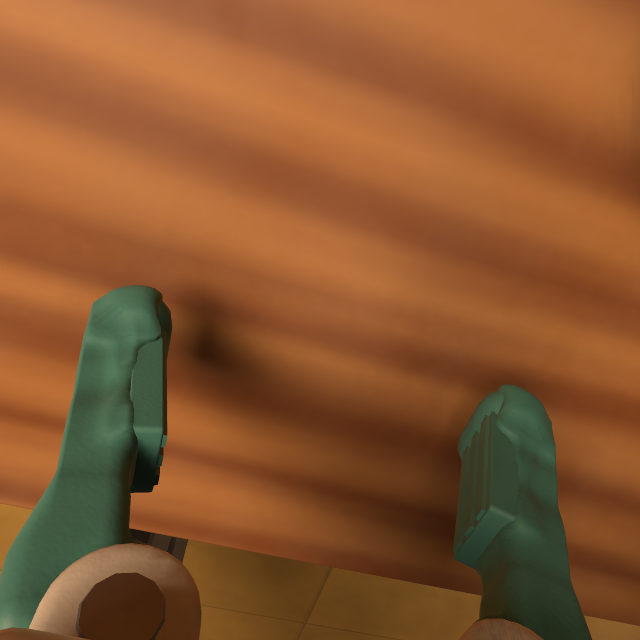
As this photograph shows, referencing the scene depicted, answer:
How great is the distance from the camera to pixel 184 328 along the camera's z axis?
0.14m

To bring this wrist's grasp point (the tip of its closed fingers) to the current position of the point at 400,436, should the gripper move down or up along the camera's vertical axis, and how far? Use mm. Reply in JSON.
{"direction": "down", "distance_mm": 23}

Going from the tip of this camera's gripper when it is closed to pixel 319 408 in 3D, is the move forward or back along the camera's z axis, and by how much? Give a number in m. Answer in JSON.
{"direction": "forward", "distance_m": 0.028}

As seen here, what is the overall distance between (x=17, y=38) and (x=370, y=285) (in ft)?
0.31

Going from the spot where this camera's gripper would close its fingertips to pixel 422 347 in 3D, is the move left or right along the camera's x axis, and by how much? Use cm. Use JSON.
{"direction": "right", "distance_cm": 2.7}

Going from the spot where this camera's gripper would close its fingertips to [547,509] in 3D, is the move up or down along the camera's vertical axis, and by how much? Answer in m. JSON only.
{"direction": "down", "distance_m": 0.023}

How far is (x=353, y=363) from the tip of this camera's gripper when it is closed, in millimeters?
22

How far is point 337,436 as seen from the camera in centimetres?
15.5

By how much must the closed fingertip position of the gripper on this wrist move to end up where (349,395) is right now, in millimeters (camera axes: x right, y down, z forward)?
(7, 9, 26)

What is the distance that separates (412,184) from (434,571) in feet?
0.46

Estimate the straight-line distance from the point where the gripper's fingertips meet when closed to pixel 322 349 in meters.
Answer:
0.02

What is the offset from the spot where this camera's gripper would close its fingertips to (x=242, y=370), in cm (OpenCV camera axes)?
(-2.3, 0.2, 2.1)

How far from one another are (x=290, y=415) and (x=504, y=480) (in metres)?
0.07

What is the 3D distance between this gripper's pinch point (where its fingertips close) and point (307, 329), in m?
0.02

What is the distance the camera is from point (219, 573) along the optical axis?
4.572 ft

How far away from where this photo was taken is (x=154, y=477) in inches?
3.47

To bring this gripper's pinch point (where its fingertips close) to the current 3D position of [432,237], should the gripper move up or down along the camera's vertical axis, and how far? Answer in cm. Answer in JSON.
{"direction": "up", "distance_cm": 3.3}

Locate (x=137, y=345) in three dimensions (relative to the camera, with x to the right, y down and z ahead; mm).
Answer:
(-35, 5, 97)

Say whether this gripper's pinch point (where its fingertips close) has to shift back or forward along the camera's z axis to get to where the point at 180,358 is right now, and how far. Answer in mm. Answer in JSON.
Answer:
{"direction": "forward", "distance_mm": 19}

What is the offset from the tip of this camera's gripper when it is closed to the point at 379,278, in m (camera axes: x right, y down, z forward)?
(0.014, -0.023, 0.008)
